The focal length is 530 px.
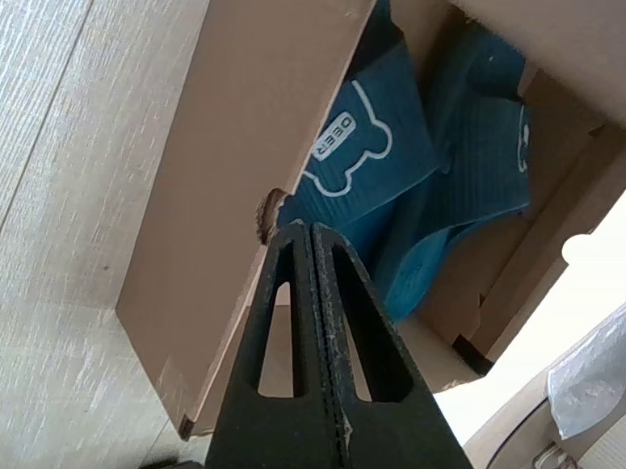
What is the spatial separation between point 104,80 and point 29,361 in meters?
0.18

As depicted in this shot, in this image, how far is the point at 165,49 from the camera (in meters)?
0.26

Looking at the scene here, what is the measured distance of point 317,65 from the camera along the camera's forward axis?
21.3cm

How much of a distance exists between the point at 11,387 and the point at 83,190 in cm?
13.7

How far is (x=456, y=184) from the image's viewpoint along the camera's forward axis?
0.38 metres

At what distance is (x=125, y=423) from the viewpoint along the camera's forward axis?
1.255 feet

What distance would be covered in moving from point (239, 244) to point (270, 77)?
76 mm

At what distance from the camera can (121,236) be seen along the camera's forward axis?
0.989 ft

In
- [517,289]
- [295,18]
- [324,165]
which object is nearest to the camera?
[295,18]

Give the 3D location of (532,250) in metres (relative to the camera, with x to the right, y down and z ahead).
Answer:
(0.177, 0.014, 0.446)

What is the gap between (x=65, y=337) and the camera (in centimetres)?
30.9

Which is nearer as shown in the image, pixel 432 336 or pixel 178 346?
pixel 178 346

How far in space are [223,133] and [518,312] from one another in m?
0.30

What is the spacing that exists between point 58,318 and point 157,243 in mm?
78

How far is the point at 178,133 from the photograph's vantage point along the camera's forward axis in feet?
0.94

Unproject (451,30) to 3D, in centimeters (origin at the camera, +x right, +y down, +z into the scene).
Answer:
(9.1, -13.6, 36.9)

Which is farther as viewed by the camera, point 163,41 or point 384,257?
point 384,257

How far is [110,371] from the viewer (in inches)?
13.65

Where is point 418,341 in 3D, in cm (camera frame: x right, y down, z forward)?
(9.0, 9.3, 46.3)

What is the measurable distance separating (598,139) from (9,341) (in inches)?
16.95

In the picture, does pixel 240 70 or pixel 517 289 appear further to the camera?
pixel 517 289

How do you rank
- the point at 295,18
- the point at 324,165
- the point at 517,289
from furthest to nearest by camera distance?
1. the point at 517,289
2. the point at 324,165
3. the point at 295,18

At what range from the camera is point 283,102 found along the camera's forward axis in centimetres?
22.7
